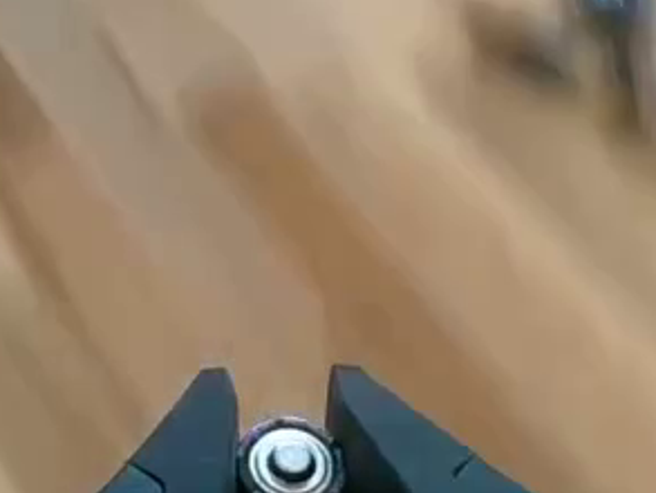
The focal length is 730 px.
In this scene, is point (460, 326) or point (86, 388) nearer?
point (86, 388)

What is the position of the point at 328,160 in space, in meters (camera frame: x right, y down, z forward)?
(-0.001, -0.035, 0.302)

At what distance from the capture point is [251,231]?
0.285 m

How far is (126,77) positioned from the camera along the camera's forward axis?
1.004ft

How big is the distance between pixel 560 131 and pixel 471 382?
4.59 inches

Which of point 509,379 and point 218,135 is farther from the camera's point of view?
point 218,135

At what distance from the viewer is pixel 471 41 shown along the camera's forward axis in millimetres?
334

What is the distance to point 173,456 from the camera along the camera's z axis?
7.3cm

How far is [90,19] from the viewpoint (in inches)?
12.44

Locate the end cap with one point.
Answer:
(289, 460)

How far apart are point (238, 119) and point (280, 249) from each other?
0.062 meters

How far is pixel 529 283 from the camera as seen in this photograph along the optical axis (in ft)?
0.956

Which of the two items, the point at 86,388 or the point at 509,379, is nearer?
the point at 86,388

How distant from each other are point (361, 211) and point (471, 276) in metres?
0.049

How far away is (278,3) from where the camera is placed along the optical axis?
1.085 feet

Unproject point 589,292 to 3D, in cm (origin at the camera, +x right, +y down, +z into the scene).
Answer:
(9.7, 1.8, 29.3)

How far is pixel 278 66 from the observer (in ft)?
1.042

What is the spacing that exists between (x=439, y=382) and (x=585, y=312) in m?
0.063
